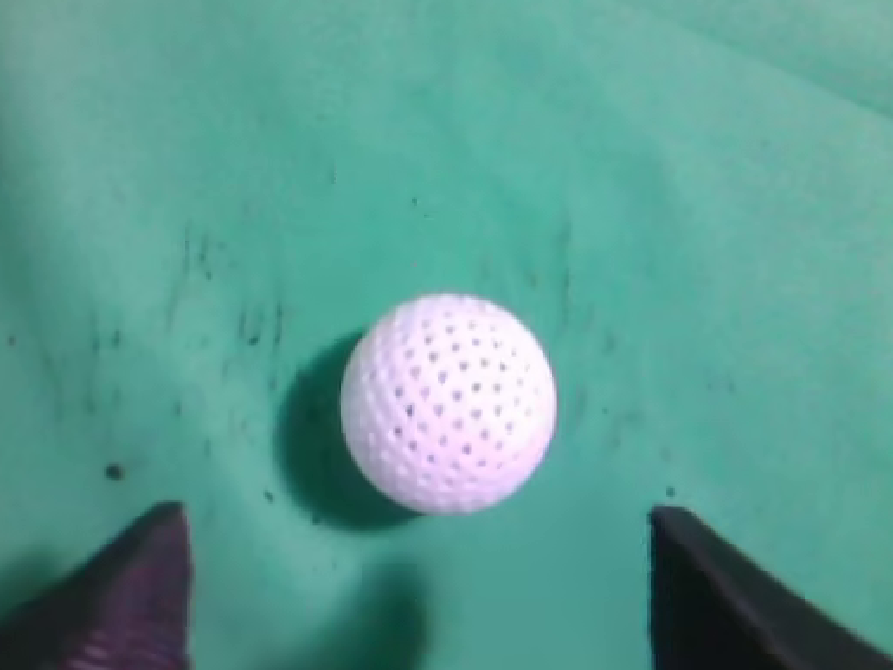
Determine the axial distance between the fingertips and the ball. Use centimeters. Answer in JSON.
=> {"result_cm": 3.2}
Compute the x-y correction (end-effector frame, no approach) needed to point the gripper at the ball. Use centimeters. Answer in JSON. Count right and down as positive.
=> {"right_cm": 0.7, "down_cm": -0.1}
